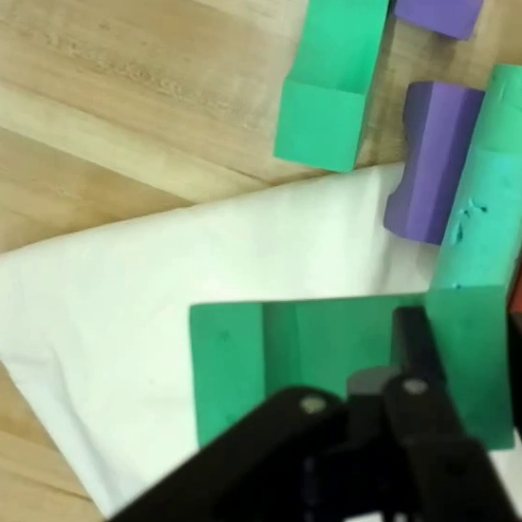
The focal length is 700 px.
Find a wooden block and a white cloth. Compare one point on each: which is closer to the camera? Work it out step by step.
Wooden block: pixel (326, 88), depth ~ 29.4 cm
White cloth: pixel (90, 294), depth ~ 39.2 cm
Compare the depths: 29.4 < 39.2
Answer: wooden block
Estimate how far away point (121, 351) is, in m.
0.398
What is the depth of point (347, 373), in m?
0.175
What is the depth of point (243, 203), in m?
0.376
